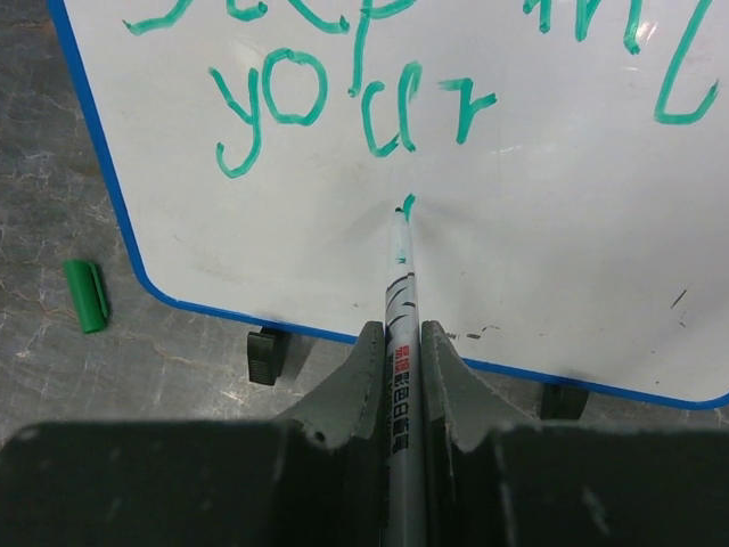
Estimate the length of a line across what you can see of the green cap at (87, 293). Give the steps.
Real size: about 4.1 cm
Edges: (78, 260), (99, 331)
Size in pixels = sqrt((99 - 78)^2 + (331 - 260)^2) = 74 px
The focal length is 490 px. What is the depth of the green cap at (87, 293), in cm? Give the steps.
Depth = focal length * real size / size in pixels = 490 * 4.1 / 74 = 27.1 cm
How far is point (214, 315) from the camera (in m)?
0.25
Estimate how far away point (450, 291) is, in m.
0.21
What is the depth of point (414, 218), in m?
0.19
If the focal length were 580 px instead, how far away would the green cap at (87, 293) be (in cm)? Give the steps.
Depth = focal length * real size / size in pixels = 580 * 4.1 / 74 = 32.1 cm
